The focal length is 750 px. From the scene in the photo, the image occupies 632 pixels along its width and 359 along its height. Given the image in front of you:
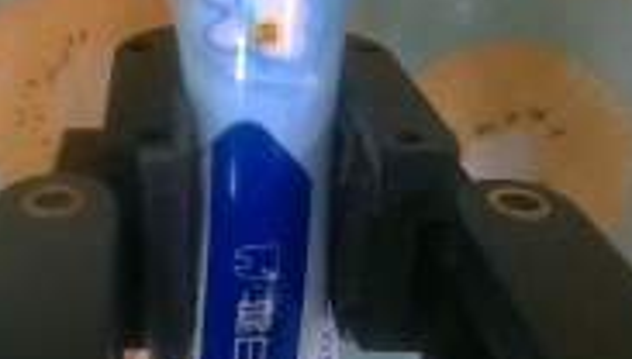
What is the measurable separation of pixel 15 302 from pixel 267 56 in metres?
0.04

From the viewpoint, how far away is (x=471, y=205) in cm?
8.0

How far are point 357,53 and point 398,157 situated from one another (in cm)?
2.7

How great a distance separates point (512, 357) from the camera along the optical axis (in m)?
0.07

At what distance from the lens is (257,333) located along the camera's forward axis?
87 mm

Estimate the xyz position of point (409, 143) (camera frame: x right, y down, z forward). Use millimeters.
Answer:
(10, -4, 85)

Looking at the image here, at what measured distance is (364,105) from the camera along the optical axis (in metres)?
0.09

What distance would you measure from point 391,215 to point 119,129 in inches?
1.25

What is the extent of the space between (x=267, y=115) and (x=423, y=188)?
1.9cm

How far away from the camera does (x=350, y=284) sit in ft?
0.29

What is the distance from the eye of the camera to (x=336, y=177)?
90 mm

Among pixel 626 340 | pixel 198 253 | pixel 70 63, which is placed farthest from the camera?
pixel 70 63

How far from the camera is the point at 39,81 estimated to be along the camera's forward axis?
0.404 ft

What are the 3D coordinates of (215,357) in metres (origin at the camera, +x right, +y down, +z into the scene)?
(-0.012, 0.021, 0.087)

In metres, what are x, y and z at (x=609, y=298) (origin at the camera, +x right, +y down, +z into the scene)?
(0.024, 0.010, 0.069)

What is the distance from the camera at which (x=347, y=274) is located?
0.09 metres

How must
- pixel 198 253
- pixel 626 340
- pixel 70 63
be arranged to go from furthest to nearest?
pixel 70 63, pixel 198 253, pixel 626 340

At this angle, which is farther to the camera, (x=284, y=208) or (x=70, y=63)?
(x=70, y=63)

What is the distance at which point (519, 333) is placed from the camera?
0.07 meters

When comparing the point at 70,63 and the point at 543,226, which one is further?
the point at 70,63

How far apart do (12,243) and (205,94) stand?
0.03m
